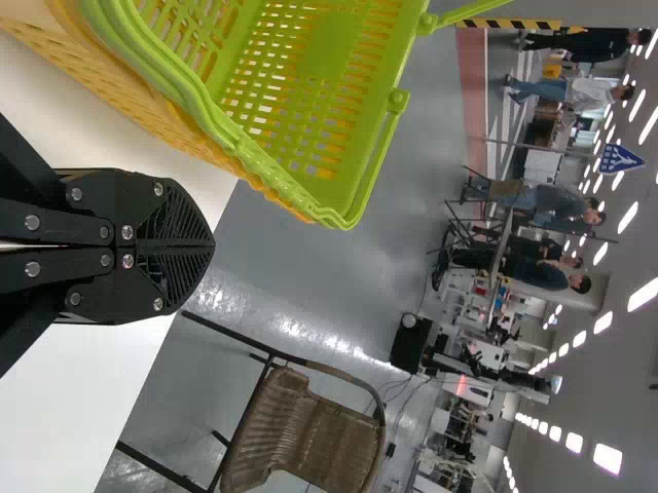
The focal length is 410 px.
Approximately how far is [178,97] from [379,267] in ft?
10.503

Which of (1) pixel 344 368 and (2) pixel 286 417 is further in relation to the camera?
(1) pixel 344 368

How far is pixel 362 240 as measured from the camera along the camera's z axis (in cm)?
285.7

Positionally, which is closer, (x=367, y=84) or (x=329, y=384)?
(x=367, y=84)

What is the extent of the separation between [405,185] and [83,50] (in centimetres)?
327.7

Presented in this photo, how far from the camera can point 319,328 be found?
2581 mm

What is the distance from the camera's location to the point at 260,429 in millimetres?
1390

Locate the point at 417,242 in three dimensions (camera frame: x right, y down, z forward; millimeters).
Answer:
(872, -13, 4199)

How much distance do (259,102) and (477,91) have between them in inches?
189.99

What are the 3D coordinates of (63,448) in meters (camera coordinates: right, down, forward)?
(-0.271, 0.206, 0.403)

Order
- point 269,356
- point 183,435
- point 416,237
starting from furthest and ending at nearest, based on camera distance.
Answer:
point 416,237 → point 183,435 → point 269,356

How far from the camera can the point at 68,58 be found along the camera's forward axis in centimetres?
26.2

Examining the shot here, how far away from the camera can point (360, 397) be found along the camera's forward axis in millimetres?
3764

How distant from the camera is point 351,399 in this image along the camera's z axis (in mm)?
3513

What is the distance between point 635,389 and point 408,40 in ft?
19.796

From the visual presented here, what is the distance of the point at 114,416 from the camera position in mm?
450

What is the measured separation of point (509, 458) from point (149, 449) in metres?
7.085

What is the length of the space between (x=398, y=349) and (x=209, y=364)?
9.522 ft

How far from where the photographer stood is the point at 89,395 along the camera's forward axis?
416 mm

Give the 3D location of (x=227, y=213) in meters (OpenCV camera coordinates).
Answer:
(-0.410, -0.121, 1.571)

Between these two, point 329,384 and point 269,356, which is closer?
point 269,356

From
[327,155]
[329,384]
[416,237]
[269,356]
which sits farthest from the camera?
[416,237]

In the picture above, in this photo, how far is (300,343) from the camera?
2.394 meters
